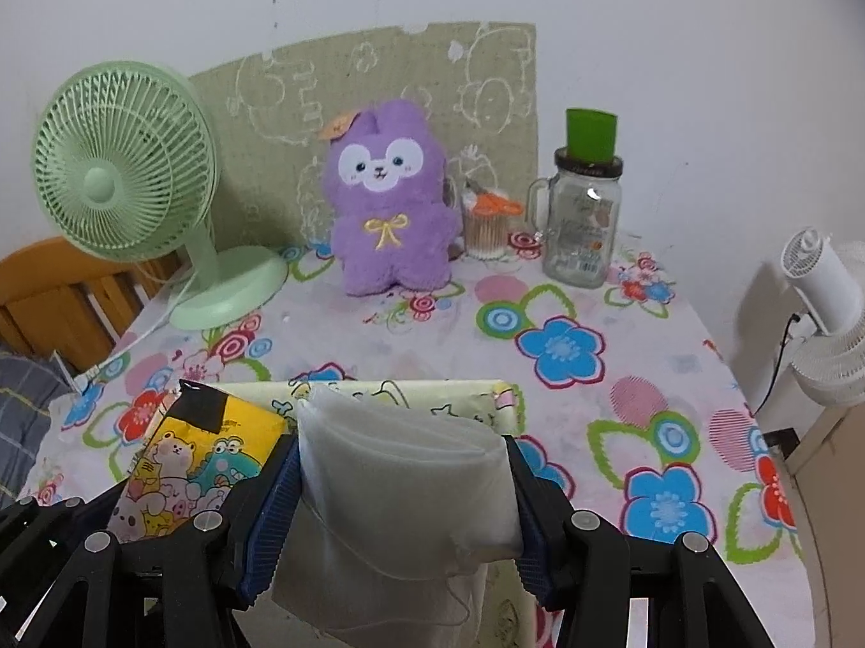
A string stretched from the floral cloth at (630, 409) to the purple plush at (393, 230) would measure 28 centimetres.
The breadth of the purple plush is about 12 centimetres.
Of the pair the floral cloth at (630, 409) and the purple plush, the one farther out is the purple plush.
